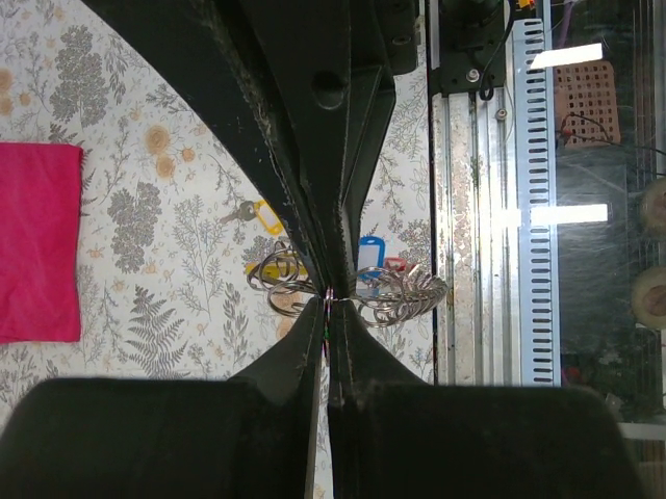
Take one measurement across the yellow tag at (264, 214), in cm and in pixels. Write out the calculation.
Physical span ≈ 4.9 cm
Edge pixels: (257, 203), (278, 233)
Span in pixels = sqrt((278 - 257)^2 + (233 - 203)^2) = 37 px
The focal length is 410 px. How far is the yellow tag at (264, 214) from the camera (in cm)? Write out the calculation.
Depth = focal length * physical span / span in pixels = 410 * 4.9 / 37 = 54.3 cm
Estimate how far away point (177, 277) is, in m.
0.548
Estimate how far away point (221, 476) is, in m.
0.029
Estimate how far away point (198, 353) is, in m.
0.540
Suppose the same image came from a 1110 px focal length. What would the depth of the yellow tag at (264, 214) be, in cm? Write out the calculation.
Depth = focal length * physical span / span in pixels = 1110 * 4.9 / 37 = 147.0 cm
